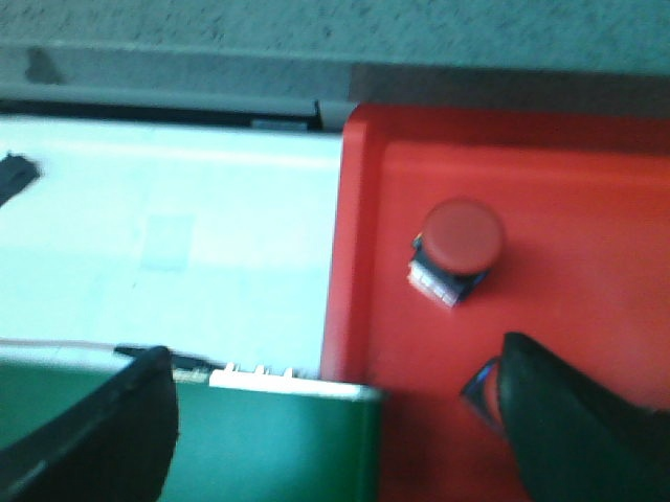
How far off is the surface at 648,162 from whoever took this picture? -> 313 millimetres
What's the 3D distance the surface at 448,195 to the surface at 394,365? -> 112 millimetres
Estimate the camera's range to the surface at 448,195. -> 327 millimetres
